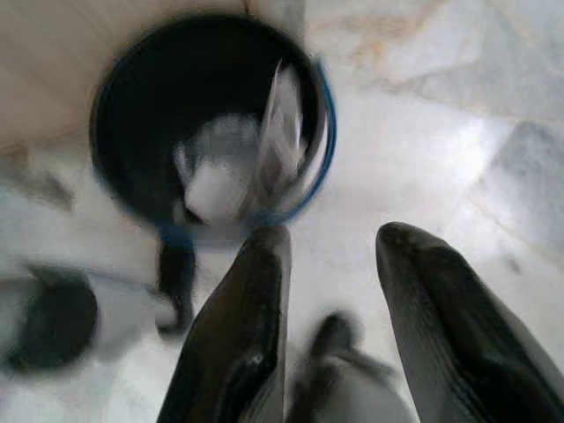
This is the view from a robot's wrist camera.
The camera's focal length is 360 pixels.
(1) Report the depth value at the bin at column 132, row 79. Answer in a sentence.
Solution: That's 49.7 cm.
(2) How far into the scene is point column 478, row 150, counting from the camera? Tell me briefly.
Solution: About 66.5 cm.
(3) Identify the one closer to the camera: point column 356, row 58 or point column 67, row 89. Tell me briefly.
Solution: Point column 67, row 89, by the look of it.
